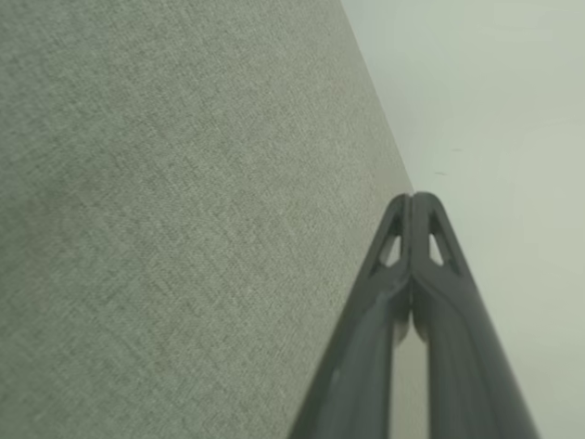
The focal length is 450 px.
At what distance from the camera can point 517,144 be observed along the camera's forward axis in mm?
576

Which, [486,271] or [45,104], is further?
[486,271]

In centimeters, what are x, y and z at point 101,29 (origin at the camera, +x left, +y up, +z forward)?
(6.8, 6.9, 18.0)

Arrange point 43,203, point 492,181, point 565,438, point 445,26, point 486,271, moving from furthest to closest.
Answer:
point 565,438
point 486,271
point 492,181
point 445,26
point 43,203

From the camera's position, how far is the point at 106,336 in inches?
6.81

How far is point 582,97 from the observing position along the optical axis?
0.517 metres

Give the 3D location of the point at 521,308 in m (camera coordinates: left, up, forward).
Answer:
(-0.397, -0.160, 0.733)

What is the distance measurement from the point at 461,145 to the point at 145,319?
0.526 metres

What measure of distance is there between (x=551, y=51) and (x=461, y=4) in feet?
0.426

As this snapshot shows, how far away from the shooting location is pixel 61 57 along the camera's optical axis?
16.9 cm

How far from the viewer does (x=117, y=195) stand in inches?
7.19

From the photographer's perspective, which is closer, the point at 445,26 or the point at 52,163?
the point at 52,163

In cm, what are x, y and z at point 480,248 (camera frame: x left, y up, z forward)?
(-29.9, -4.8, 68.4)

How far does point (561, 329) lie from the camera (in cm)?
73.6

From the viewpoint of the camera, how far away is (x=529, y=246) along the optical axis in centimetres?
66.0

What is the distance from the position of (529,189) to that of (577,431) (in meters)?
0.632

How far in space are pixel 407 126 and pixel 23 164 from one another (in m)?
0.523

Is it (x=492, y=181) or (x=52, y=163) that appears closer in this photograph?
(x=52, y=163)

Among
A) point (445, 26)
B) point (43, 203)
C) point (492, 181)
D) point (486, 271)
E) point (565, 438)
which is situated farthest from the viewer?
point (565, 438)

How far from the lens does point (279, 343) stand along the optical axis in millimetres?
234

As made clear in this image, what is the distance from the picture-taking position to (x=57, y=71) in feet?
0.551

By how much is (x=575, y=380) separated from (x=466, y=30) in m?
0.710

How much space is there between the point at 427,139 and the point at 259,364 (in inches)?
18.58
